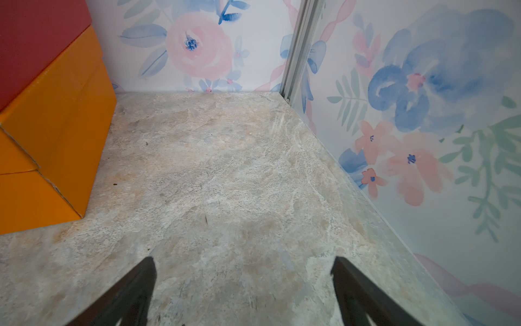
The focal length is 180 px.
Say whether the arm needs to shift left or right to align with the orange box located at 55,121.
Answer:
Left
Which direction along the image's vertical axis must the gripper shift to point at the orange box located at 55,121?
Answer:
Up
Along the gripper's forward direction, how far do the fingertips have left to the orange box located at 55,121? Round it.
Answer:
4in
